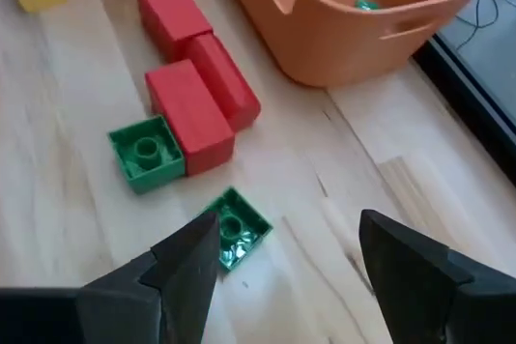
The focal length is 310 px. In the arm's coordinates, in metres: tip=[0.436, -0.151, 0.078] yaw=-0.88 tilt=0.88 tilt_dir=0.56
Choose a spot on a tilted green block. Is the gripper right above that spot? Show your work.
Tilted green block: pixel (234, 228)
Going straight down, the gripper lands at: (258, 270)
Offset right in the picture ~ -0.016 m
Offset up in the picture ~ 0.017 m
Picture right, in the arm's axes = (cos(yaw), sin(yaw)) = (cos(-0.88), sin(-0.88)) = (0.637, -0.771)
Picture up, in the arm's axes = (-sin(yaw), cos(yaw)) = (0.771, 0.637)
Move = offset right * picture right + offset up * picture up = -0.016 * (0.637, -0.771) + 0.017 * (0.771, 0.637) = (0.003, 0.023) m
Goal = tip + move = (0.436, -0.151) + (0.003, 0.023) = (0.439, -0.128) m
Distance to move = sqrt(0.003**2 + 0.023**2) = 0.023 m
Lined up (within 0.02 m)? 0.023 >= 0.02, so no
